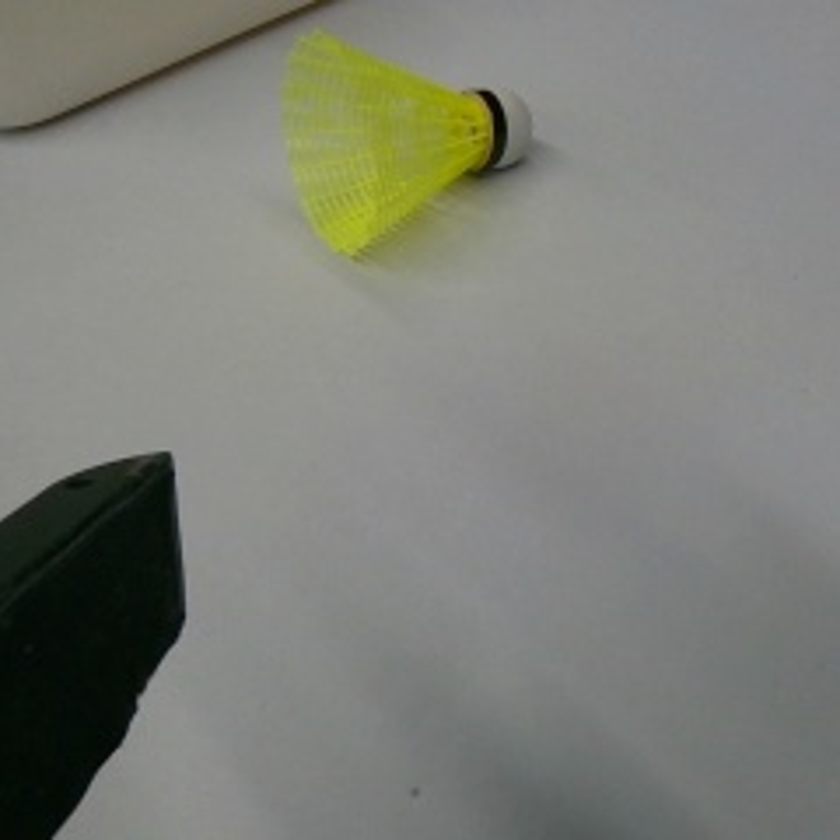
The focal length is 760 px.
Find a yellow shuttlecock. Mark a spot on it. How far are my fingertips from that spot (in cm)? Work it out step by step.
Where the fingertips would meet: pixel (535, 464), depth ≈ 11.2 cm
Yellow shuttlecock: pixel (390, 131), depth ≈ 23.3 cm
Forward = object depth - fingertip depth = 23.3 - 11.2 = 12.1 cm
Right of the fingertips ≈ -3.5 cm
Down from the fingertips ≈ -9.5 cm
Distance = √(forward² + right² + down²) = √(12.1² + (-3.5)² + (-9.5)²) = 15.8 cm
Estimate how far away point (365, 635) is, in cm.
16.2
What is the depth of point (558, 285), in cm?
22.8
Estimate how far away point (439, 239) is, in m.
0.249
